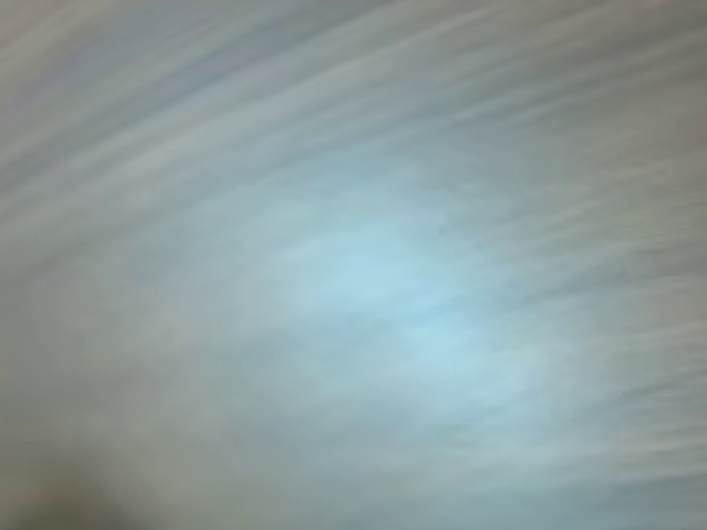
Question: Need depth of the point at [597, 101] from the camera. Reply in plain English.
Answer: The point at [597, 101] has a depth from the camera of 256 millimetres.

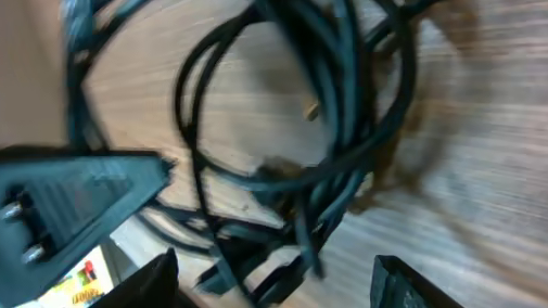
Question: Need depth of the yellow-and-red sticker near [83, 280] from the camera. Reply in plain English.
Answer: The yellow-and-red sticker near [83, 280] has a depth from the camera of 1955 millimetres.

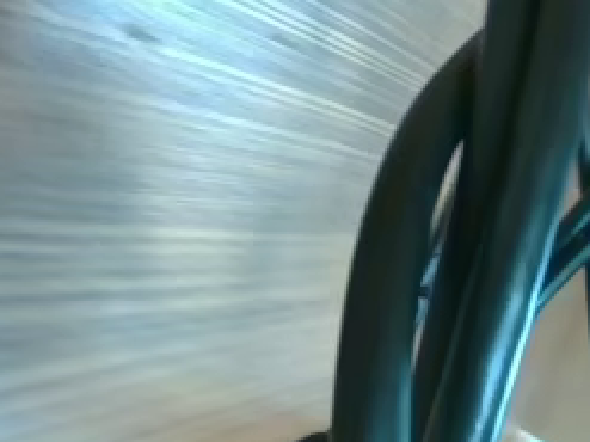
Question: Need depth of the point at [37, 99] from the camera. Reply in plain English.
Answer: The point at [37, 99] has a depth from the camera of 168 millimetres.

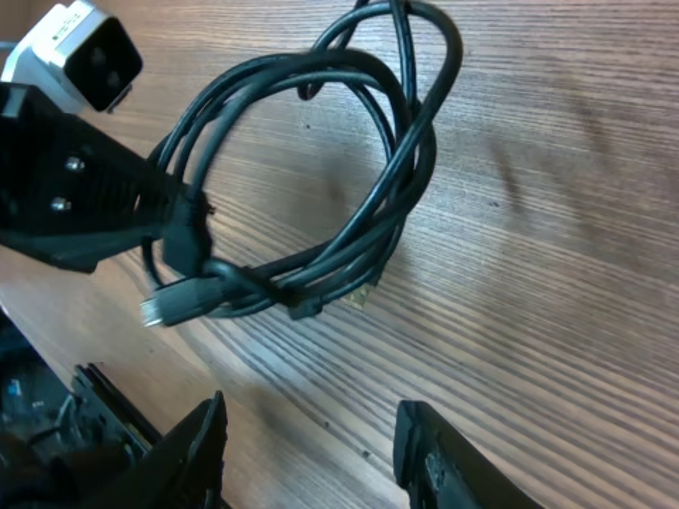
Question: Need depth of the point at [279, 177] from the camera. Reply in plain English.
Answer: The point at [279, 177] has a depth from the camera of 345 millimetres.

